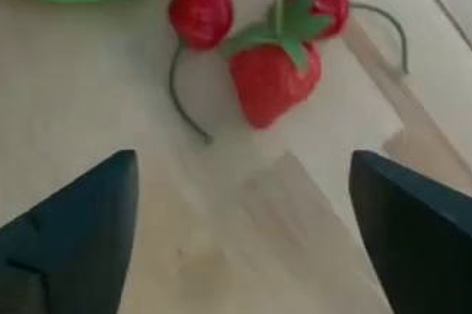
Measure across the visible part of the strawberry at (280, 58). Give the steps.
Real size ≈ 3.4 cm
Edge pixels: (237, 34), (317, 78)
Apparent size = √((317 - 237)² + (78 - 34)²) = 91 px
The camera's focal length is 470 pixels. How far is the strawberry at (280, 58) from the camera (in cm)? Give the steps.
Depth = focal length · real size / apparent size = 470 · 3.4 / 91 = 17.6 cm
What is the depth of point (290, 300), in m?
0.173
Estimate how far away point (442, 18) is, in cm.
19.7
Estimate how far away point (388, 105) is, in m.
0.188
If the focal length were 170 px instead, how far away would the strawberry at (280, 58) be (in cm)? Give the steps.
Depth = focal length · real size / apparent size = 170 · 3.4 / 91 = 6.4 cm
